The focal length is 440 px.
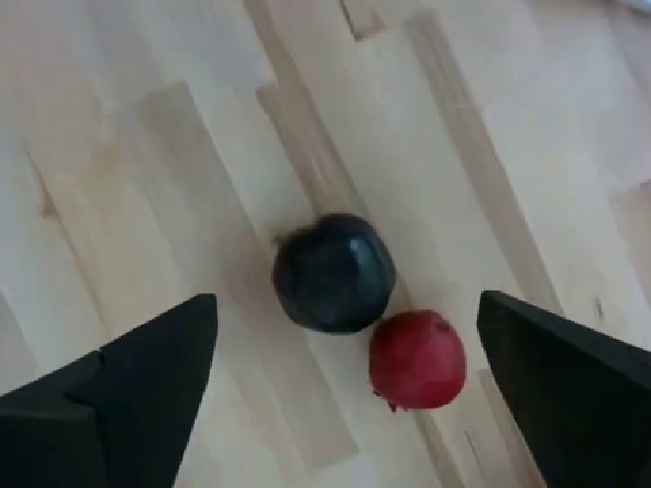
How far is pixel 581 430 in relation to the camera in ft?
0.245

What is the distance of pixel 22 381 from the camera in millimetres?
227

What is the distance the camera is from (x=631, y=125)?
0.231 meters

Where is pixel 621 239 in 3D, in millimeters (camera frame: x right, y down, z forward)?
(156, -3, 235)

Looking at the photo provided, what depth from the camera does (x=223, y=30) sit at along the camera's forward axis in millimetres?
220

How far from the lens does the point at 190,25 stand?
0.219m

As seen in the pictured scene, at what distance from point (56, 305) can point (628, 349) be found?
0.244 metres

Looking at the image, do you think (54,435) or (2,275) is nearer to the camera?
(54,435)

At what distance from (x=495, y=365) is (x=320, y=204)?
0.142m

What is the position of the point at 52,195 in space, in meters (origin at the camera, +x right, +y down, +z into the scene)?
(-0.141, -0.025, 0.222)

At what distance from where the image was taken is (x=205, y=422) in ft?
0.765

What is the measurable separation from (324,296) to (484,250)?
0.096m

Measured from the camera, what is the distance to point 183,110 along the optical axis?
22.2cm

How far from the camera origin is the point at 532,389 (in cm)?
8.8

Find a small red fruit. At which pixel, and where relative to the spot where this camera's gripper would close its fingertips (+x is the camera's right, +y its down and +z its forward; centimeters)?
[418,358], offset (3.2, 3.2, 8.4)

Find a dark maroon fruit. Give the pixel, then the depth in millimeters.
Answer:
[335, 273], 189 millimeters

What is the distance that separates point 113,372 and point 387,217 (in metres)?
0.179
